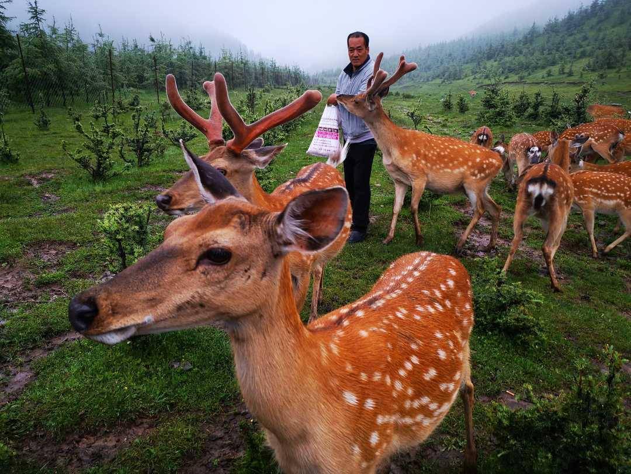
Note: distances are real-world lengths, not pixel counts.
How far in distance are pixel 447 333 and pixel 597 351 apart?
3011 millimetres

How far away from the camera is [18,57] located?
22.5 metres

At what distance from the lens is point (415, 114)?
56.6 ft

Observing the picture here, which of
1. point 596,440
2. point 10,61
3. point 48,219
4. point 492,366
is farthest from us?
point 10,61

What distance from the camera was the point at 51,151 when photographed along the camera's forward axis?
11.6 meters

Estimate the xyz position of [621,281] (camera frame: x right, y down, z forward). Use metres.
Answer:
(4.96, 0.71, 5.80)

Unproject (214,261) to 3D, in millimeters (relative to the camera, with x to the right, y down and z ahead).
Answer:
(-438, 107, 1545)

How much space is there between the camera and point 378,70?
5.93 meters

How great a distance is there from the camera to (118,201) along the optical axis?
298 inches

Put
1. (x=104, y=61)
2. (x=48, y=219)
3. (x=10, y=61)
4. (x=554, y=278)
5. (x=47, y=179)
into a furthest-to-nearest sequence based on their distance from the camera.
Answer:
(x=104, y=61)
(x=10, y=61)
(x=47, y=179)
(x=48, y=219)
(x=554, y=278)

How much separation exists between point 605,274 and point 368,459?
6105mm

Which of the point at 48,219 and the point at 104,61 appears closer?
the point at 48,219

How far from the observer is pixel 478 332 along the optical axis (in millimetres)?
4434

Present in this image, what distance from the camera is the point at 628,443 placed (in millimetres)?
2109

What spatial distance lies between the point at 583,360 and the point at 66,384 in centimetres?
406

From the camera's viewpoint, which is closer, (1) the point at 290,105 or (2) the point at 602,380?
(2) the point at 602,380

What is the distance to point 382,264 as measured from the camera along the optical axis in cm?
592

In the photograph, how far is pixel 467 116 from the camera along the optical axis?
1995 centimetres

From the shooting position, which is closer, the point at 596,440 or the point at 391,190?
the point at 596,440

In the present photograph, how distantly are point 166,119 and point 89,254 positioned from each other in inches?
627

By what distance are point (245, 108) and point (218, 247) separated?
15210 millimetres

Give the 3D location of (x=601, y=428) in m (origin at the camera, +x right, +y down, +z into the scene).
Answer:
(1.72, 1.15, 2.15)

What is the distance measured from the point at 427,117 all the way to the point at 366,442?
2066 centimetres
